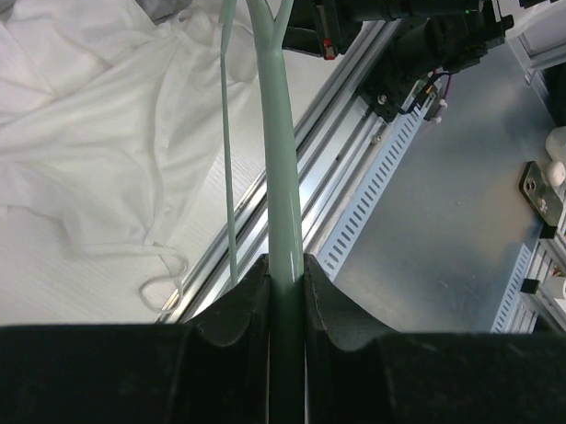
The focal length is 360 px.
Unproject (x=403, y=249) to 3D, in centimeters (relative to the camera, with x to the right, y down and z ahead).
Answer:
(17.3, 5.4, 51.3)

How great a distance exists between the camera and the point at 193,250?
36.4 centimetres

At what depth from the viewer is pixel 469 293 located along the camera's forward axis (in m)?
0.587

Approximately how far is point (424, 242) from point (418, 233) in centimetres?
2.0

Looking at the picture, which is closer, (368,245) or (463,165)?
(368,245)

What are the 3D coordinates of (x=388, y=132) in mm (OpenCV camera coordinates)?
(149, -112, 506)

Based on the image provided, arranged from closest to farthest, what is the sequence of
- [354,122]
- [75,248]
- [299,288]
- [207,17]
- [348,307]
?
[348,307] → [299,288] → [75,248] → [207,17] → [354,122]

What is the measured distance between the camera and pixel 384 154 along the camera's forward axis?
1.642 feet

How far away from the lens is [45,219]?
30.1 centimetres

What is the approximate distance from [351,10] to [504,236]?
0.533 meters

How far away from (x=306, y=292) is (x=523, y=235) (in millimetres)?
728

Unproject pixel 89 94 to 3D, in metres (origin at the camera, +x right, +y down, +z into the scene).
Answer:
(-0.166, -0.101, 0.308)

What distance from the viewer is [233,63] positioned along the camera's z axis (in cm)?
39.2

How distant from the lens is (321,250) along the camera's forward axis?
0.443 m

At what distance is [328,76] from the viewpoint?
0.460m

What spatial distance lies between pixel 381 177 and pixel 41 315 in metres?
0.414

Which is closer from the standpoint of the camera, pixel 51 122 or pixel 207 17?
pixel 51 122

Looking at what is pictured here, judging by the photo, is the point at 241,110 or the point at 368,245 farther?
the point at 368,245

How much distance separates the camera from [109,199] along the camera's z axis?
32.5cm

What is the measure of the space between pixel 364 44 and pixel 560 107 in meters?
0.507

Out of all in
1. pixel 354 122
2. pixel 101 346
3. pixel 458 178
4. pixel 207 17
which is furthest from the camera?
pixel 458 178

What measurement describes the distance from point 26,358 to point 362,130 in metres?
0.486

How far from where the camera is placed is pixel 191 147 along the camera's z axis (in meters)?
0.366
